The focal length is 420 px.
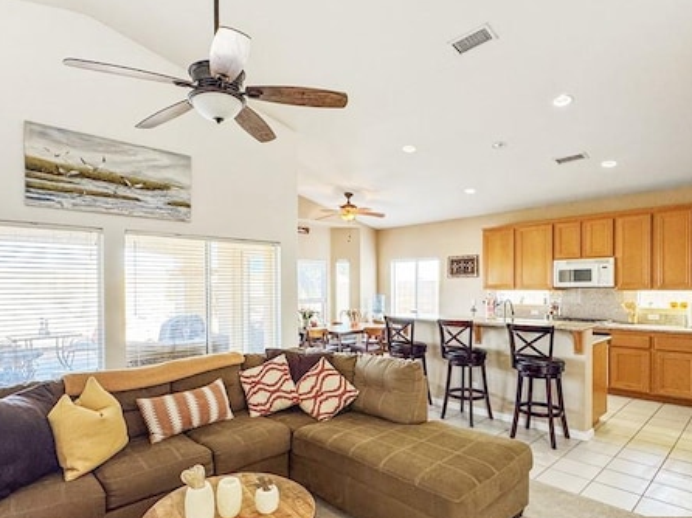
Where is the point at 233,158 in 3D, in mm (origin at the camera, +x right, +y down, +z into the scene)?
(-1286, -1134, 4759)

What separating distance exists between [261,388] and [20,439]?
5.06 ft

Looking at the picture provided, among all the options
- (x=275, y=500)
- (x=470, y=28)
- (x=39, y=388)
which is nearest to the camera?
(x=275, y=500)

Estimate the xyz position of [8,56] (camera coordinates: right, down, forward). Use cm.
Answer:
(-273, -163, 333)

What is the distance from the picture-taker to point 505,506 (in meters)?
2.39

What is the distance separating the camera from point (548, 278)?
6453 mm

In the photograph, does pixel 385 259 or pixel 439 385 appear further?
pixel 385 259

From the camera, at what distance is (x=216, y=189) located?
4.62 meters

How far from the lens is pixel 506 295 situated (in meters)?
7.22

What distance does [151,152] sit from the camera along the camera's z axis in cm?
410

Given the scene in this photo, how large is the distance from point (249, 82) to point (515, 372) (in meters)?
4.07

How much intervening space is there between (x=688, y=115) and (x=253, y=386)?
4520mm

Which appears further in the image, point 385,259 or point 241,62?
point 385,259

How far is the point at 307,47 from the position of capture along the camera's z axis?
3.56 m

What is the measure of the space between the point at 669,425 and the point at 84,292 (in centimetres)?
588

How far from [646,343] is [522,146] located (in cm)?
292

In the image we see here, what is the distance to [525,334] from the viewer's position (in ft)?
13.8

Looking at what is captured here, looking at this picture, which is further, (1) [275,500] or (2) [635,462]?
(2) [635,462]

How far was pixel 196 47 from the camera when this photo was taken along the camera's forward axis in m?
3.94

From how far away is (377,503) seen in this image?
2.34 meters

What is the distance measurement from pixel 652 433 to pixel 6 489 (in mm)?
5137

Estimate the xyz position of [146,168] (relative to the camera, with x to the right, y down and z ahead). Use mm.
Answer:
(-1964, -889, 4078)

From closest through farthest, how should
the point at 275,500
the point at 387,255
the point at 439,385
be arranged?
the point at 275,500
the point at 439,385
the point at 387,255
